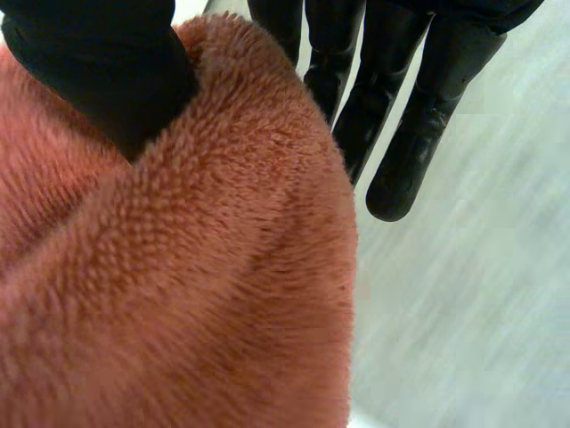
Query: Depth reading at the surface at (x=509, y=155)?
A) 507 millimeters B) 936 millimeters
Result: A)
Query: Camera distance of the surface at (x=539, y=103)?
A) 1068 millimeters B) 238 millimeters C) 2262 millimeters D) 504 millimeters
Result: D)
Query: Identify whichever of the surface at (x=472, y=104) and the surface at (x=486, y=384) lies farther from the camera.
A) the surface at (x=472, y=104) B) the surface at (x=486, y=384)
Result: A)
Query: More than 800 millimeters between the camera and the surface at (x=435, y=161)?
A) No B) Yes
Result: A)
